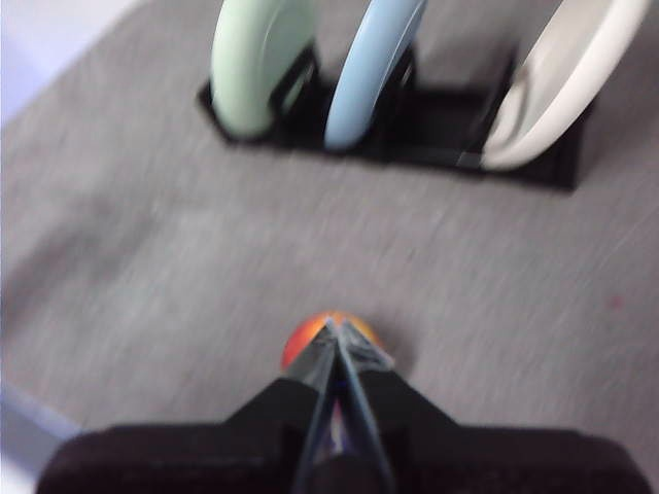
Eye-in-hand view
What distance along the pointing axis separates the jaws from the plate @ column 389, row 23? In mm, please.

270 millimeters.

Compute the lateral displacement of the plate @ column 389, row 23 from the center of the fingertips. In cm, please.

Right by 4.0 centimeters.

